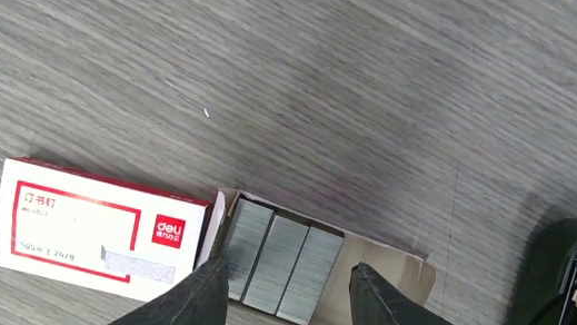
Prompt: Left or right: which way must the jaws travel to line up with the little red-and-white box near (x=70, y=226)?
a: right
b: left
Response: b

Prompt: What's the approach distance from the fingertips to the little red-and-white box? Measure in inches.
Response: 0.4 inches.

